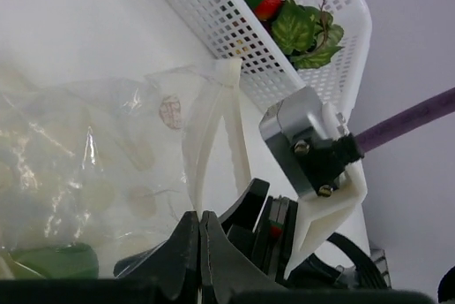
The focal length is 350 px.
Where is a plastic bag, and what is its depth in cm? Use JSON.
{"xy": [63, 180], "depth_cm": 29.7}
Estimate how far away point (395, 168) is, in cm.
64.4
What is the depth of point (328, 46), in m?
0.423
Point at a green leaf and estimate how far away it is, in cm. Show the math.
Location: (294, 25)
Opposite edges: (276, 19), (312, 43)
Size in pixels = sqrt((312 - 276)^2 + (43 - 19)^2) = 43 px
Actual size: about 5.2 cm
Distance from the camera = focal length * actual size / size in pixels = 350 * 5.2 / 43 = 42.3 cm
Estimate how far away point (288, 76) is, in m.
0.374
